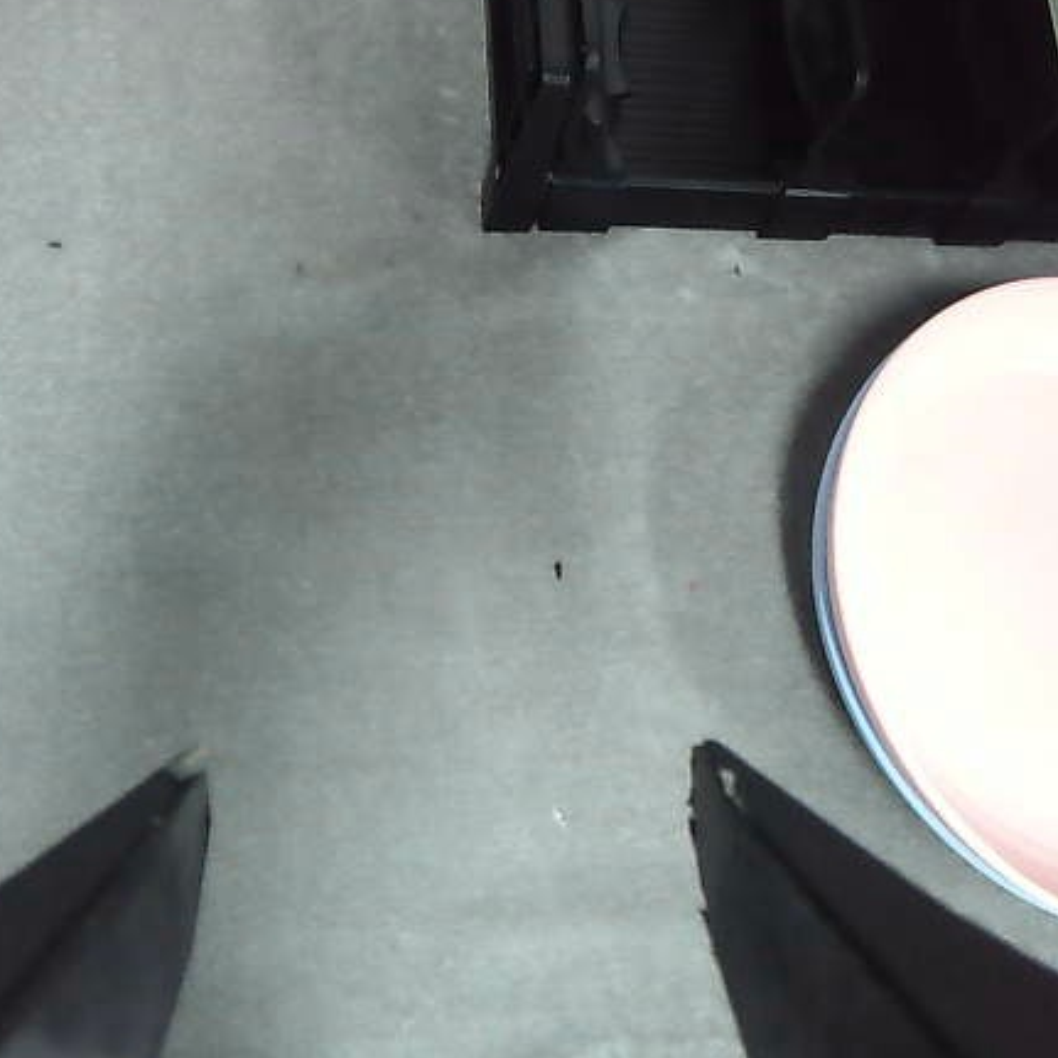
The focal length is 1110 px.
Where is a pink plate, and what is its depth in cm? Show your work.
Pixel: (1019, 543)
Endpoints: (1018, 283), (1018, 889)
Size in pixels = 889 - 283 = 606 px
Real size ~ 18.7 cm
Distance from the camera = focal length * real size / size in pixels = 1110 * 18.7 / 606 = 34.3 cm
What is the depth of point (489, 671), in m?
0.326
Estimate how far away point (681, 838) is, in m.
0.323
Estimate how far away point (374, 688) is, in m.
0.319
